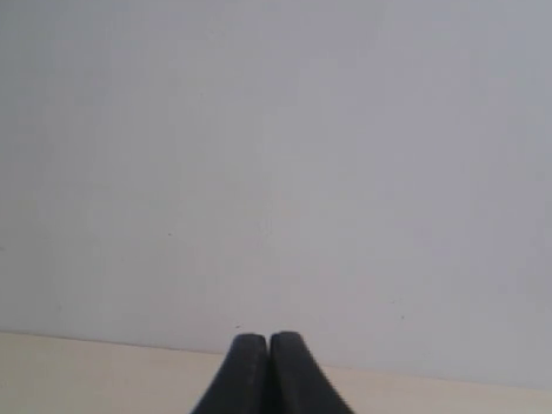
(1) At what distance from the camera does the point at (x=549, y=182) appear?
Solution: 67.6 cm
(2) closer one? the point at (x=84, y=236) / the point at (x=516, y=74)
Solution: the point at (x=516, y=74)
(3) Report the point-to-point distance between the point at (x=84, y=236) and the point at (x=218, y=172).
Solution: 20.6 cm
